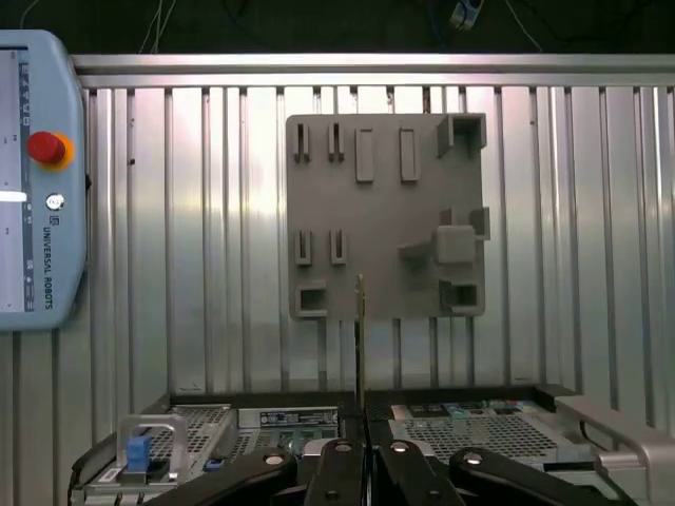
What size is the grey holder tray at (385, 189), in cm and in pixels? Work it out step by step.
True size ≈ 21.5 cm
Opposite edges: (387, 115), (389, 318)
Size in pixels = sqrt((389 - 387)^2 + (318 - 115)^2) = 203 px
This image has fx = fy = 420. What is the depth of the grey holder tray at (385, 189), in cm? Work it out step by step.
Depth = focal length * true size / size in pixels = 420 * 21.5 / 203 = 44.5 cm
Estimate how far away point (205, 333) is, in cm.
43.8
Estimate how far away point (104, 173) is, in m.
0.438
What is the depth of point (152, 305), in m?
0.438
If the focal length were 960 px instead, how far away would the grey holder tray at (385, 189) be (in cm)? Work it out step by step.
Depth = focal length * true size / size in pixels = 960 * 21.5 / 203 = 101.7 cm
